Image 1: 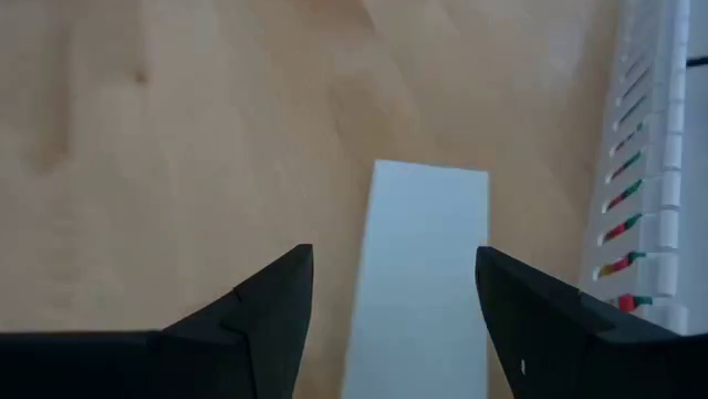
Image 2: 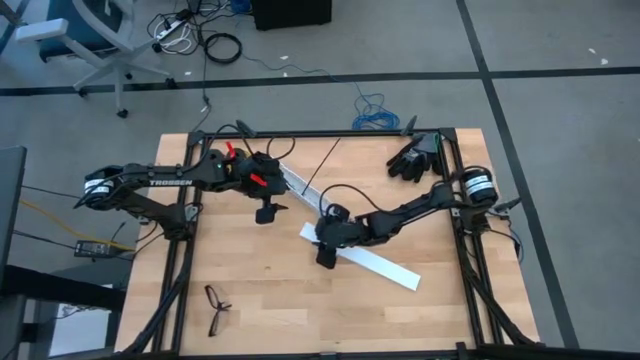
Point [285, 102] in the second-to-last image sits 19 centimetres from the camera.
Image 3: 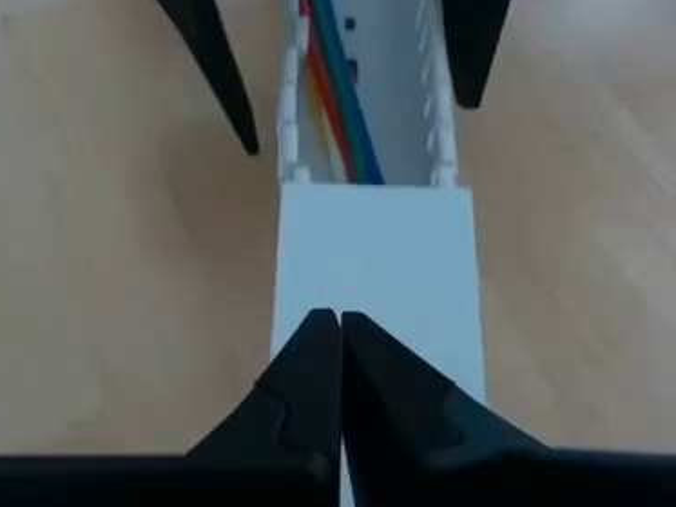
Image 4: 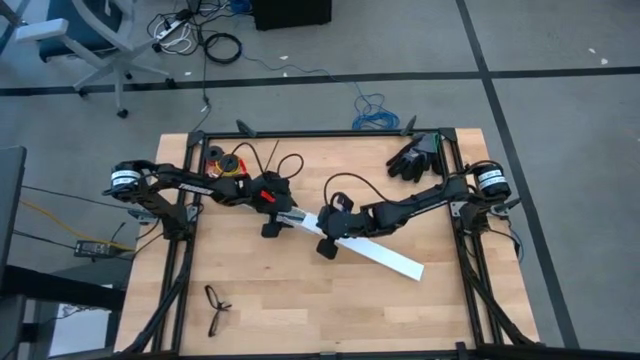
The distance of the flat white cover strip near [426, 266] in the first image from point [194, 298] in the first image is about 10 centimetres.
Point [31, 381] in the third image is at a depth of 18 centimetres.
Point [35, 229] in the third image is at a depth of 20 centimetres.
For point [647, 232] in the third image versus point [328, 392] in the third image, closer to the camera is point [328, 392] in the third image.
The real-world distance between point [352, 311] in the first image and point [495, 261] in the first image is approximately 7 centimetres.
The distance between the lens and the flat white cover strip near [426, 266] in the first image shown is 15 centimetres.
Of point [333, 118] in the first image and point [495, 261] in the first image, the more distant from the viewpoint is point [333, 118] in the first image.
